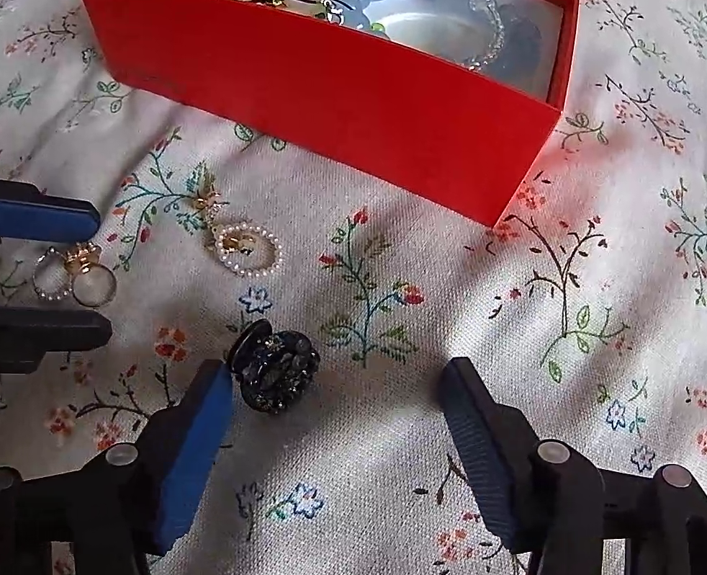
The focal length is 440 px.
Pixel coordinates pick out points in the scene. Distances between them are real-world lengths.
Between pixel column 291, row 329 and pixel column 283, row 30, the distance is 88 millimetres.
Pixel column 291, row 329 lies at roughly 132 millimetres from the camera.
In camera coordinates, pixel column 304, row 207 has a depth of 148 millimetres.
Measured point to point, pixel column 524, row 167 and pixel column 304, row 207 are 73 millimetres apart.
